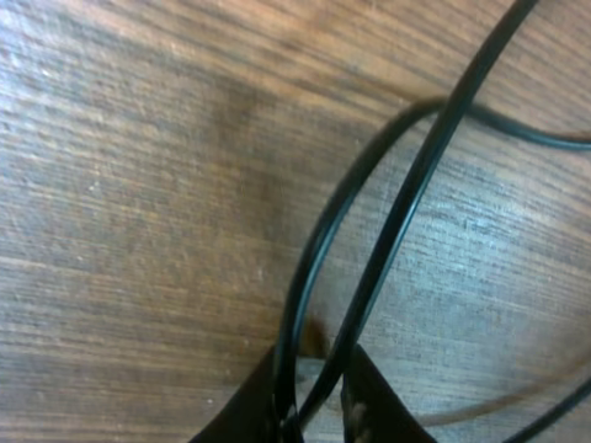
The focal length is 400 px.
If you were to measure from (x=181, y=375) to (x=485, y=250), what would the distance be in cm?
8.4

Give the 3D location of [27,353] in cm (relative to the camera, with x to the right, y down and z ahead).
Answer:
(-5.3, 2.6, 8.2)

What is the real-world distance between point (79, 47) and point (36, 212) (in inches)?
1.21

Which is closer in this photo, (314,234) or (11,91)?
(11,91)

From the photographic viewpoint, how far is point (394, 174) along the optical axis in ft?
0.31

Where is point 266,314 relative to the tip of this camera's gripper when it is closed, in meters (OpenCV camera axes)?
(-0.012, -0.012, -0.001)

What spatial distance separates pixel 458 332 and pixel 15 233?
0.355 feet

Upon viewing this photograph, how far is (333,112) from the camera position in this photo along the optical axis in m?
0.09

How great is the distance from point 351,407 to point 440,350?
0.180 ft

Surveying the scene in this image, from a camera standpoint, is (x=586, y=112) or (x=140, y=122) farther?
(x=586, y=112)

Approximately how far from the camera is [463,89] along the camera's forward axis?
0.303 ft

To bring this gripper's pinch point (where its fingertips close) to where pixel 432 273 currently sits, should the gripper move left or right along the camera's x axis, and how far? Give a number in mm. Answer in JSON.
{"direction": "right", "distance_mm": 31}

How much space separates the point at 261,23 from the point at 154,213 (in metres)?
0.04

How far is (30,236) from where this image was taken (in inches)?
3.03

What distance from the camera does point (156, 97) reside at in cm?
7.7

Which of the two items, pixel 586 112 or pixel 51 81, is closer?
pixel 51 81

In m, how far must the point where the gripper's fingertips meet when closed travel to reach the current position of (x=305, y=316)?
0.01

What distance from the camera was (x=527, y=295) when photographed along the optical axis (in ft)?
0.38

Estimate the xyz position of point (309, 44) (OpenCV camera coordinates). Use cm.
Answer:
(0.3, -3.6, 8.2)

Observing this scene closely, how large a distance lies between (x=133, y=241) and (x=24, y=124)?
2.8 centimetres

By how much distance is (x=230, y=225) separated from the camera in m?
0.09

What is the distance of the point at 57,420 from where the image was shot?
87mm

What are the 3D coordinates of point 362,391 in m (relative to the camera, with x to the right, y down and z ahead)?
(0.012, 0.030, 0.068)

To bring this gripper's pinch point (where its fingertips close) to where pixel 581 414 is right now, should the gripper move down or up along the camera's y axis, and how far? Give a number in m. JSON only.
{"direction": "down", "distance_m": 0.036}

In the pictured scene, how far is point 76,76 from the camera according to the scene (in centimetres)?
7.3
